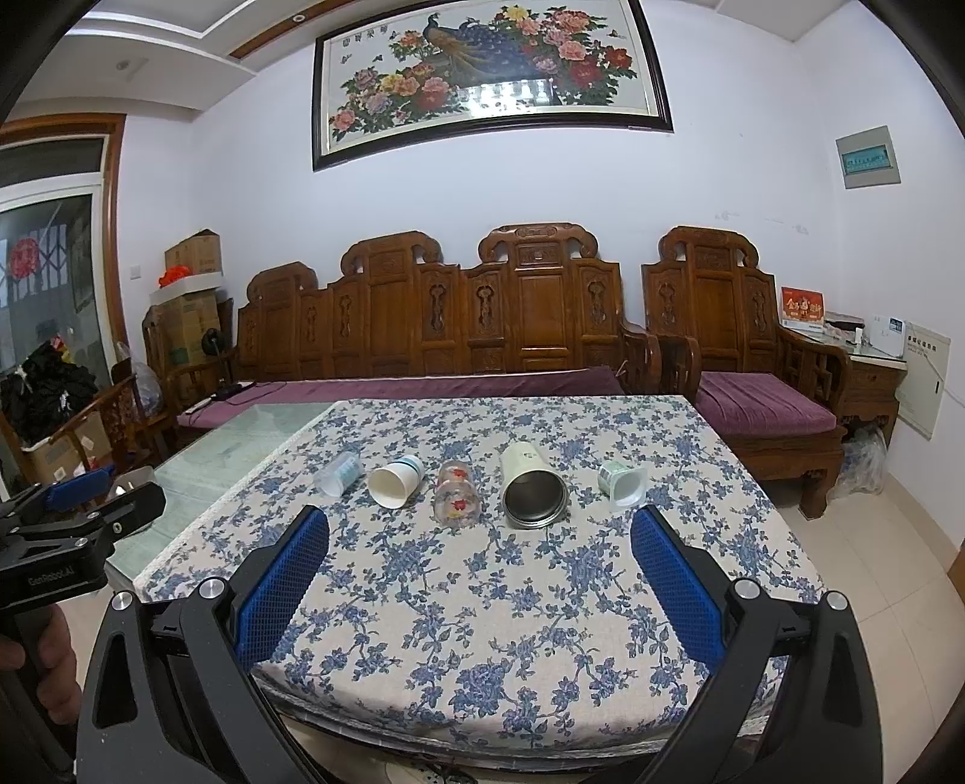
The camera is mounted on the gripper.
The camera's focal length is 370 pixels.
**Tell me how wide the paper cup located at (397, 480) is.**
6.2 cm

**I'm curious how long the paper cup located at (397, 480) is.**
9.8 cm

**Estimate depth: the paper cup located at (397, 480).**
54.6 cm

